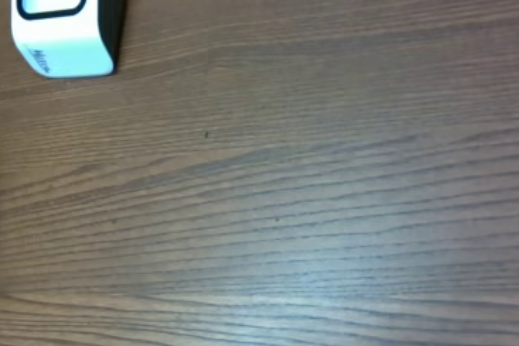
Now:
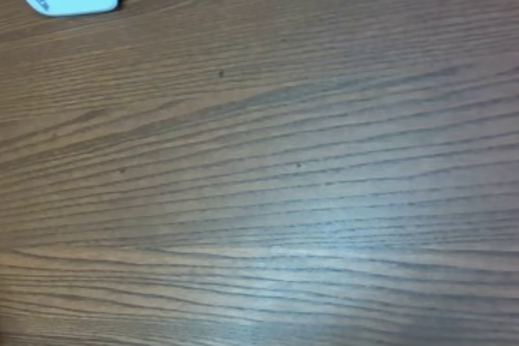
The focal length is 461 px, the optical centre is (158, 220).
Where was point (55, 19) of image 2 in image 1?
[55, 80]
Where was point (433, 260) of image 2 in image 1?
[400, 309]
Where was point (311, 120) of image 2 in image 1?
[288, 179]
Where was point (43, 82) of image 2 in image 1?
[41, 137]
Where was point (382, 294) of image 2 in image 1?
[355, 341]
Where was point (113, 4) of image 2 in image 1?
[109, 70]
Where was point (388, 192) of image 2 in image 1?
[358, 246]
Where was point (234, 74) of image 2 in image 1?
[218, 135]
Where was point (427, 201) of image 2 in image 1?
[394, 254]
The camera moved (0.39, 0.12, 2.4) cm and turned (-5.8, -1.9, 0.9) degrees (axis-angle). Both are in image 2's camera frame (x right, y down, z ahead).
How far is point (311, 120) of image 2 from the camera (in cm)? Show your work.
Match in image 1: (288, 179)
Lens distortion: small
Without the rotation = (288, 179) rotated by (5.8, 1.9, -0.9) degrees = (306, 128)
Parallax in y = 128 - 120 = 8 px, too small to triangulate
Depth ≈ 33.2 cm
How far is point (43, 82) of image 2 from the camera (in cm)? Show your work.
Match in image 1: (41, 137)
Lens distortion: small
Without the rotation = (41, 137) rotated by (5.8, 1.9, -0.9) degrees = (53, 90)
Parallax in x = 53 - 43 = 10 px
Pixels from centre = 53 - 158 = -105 px
Depth = (focal length * move right - pixels from centre * move ahead) / parallax = (461 * 0.39 - (-105) * 2.4) / 10 = (179.79 - (-252)) / 10 = 431.79 / 10 = 43.2 cm
